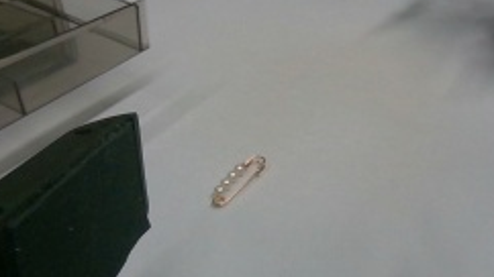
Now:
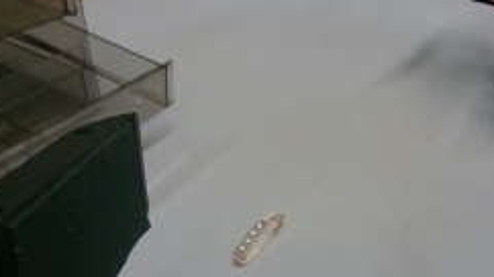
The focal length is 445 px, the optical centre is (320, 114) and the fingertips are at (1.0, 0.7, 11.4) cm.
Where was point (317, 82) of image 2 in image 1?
[303, 34]
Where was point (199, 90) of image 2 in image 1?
[178, 43]
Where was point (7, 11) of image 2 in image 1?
out of view
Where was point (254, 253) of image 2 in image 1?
[233, 194]
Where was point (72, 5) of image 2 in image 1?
out of view
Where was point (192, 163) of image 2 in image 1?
[171, 112]
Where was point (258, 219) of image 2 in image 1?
[239, 162]
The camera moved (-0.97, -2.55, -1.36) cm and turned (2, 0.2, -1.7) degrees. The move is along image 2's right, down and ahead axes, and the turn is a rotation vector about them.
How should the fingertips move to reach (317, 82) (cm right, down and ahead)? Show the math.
Match in image 1: (303, 34)
Lens distortion: small
With the camera's turn undone = (303, 34) rotated by (-2, -0.2, 1.7) degrees = (304, 49)
Disparity in y = 49 - 82 = -33 px
Pixels from centre = 49 - 114 = -65 px
Depth = (focal length * move down - pixels from centre * move ahead) / disparity = (445 * (-2.55) - (-65) * (-1.36)) / (-33) = (-1134.75 - 88.4) / (-33) = -1223.15 / (-33) = 37.1 cm
Right of the camera = (x - centre x) * depth / focal length = (317 - 320) * 37.1 / 445 = -0.3 cm
Down from the camera = (y - centre y) * depth / focal length = (82 - 114) * 37.1 / 445 = -2.7 cm
From the fingertips = (right, down, depth) - fingertips = (-0.3, -2.7, 37.1) - (1.0, 0.7, 11.4) = (-1.3, -3.4, 25.7) cm
Between the fingers? no
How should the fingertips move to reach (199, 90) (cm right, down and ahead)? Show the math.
Match in image 1: (178, 43)
Lens distortion: small
With the camera's turn undone = (178, 43) rotated by (-2, -0.2, 1.7) degrees = (179, 55)
Disparity in y = 55 - 90 = -35 px
Pixels from centre = 55 - 114 = -59 px
Depth = (focal length * move down - pixels from centre * move ahead) / disparity = (445 * (-2.55) - (-59) * (-1.36)) / (-35) = (-1134.75 - 80.24) / (-35) = -1214.99 / (-35) = 34.7 cm
Right of the camera = (x - centre x) * depth / focal length = (199 - 320) * 34.7 / 445 = -9.4 cm
Down from the camera = (y - centre y) * depth / focal length = (90 - 114) * 34.7 / 445 = -1.9 cm
From the fingertips = (right, down, depth) - fingertips = (-9.4, -1.9, 34.7) - (1.0, 0.7, 11.4) = (-10.4, -2.6, 23.3) cm
Between the fingers? no
